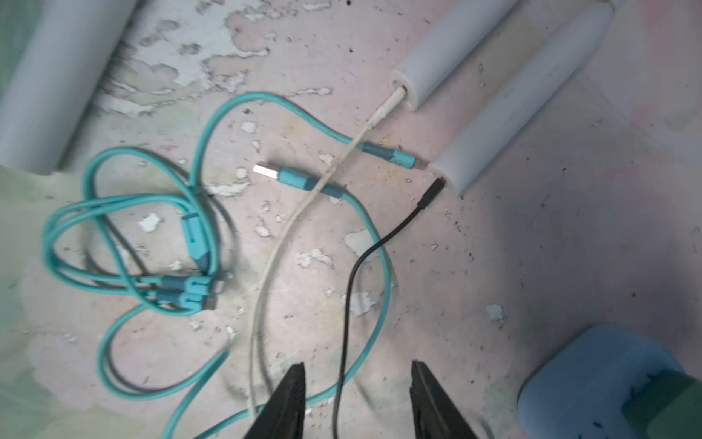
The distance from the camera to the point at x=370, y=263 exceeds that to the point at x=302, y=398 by 0.071 m.
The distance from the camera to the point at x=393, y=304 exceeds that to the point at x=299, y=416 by 0.079 m.
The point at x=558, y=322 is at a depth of 0.174 m.
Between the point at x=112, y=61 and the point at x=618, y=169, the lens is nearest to the point at x=112, y=61.
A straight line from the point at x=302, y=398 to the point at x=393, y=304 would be 0.086 m long.
